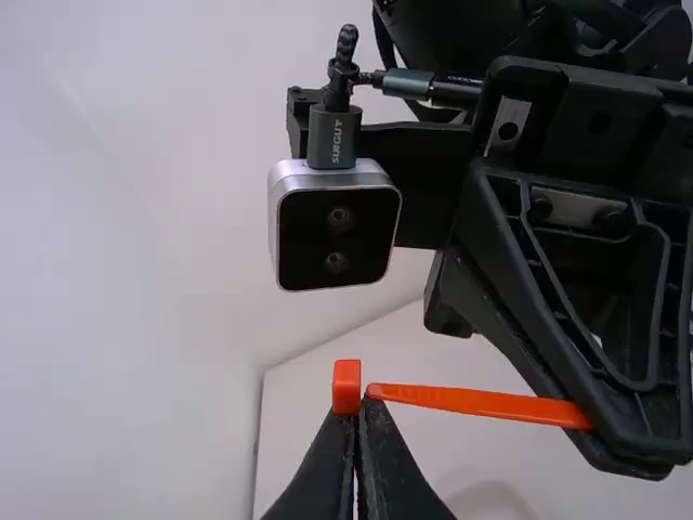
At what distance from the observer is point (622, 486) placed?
0.48m

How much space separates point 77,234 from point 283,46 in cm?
47.8

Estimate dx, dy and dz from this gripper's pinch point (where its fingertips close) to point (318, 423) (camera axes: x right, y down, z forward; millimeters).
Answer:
(-70, 263, 696)

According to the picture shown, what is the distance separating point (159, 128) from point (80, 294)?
0.37 metres

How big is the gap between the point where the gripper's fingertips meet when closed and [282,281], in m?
0.06

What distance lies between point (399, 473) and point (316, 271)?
0.09m

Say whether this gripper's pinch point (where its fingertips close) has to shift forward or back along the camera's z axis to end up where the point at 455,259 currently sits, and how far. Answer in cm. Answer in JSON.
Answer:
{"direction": "forward", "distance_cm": 4.0}

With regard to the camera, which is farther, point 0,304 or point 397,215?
point 0,304

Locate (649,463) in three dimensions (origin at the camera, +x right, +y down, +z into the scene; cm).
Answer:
(5.6, 3.8, 8.0)

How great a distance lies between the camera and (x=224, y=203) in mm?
871

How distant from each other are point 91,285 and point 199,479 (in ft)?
1.08

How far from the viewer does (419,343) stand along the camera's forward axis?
868 mm

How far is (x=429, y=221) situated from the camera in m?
0.16

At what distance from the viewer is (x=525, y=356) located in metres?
0.10

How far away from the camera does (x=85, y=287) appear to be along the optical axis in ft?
1.97

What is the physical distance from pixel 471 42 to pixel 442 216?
82 millimetres

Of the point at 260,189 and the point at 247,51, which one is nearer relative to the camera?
the point at 247,51

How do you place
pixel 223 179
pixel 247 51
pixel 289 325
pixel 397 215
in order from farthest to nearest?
pixel 289 325, pixel 223 179, pixel 247 51, pixel 397 215

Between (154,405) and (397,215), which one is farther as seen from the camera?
(154,405)

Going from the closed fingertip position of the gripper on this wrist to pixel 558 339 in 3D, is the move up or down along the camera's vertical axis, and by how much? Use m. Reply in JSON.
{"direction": "up", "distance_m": 0.018}

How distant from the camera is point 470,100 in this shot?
0.16m

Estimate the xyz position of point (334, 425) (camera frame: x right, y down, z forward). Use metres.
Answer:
(-0.004, 0.029, 0.077)

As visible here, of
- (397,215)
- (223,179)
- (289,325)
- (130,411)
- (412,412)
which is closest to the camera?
(397,215)

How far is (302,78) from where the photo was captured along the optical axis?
798 millimetres

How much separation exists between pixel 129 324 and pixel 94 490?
0.853 feet

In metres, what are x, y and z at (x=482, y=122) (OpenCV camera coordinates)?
(0.041, -0.046, 0.137)

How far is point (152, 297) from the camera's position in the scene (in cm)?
74.9
